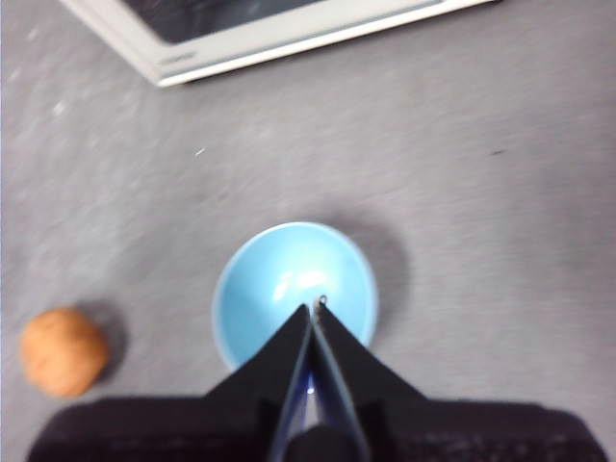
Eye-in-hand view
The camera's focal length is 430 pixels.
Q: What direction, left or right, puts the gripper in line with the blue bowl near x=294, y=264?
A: left
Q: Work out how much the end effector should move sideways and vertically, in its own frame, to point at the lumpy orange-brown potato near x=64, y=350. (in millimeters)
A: 210 mm left / 156 mm down
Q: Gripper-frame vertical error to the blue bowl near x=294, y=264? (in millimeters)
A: 80 mm down
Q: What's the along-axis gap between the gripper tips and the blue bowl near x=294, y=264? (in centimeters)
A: approx. 20.0 cm
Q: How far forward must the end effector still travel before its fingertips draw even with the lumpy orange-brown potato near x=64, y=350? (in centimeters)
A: approx. 19.0 cm
